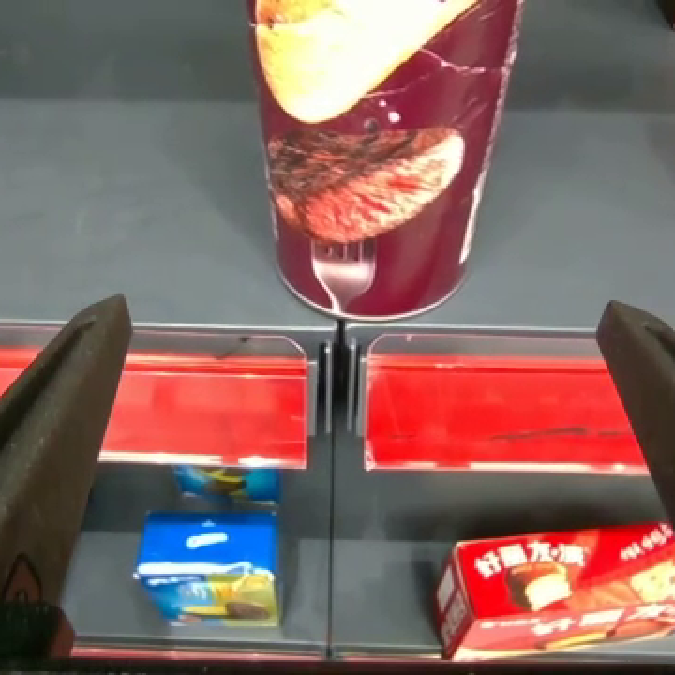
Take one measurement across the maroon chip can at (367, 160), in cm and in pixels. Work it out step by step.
Real size ≈ 6.1 cm
Edges: (267, 160), (488, 160)
Size in the image = 488 − 267 = 221 px
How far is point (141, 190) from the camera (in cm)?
24.1
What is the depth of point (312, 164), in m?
0.16
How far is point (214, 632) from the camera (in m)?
0.51
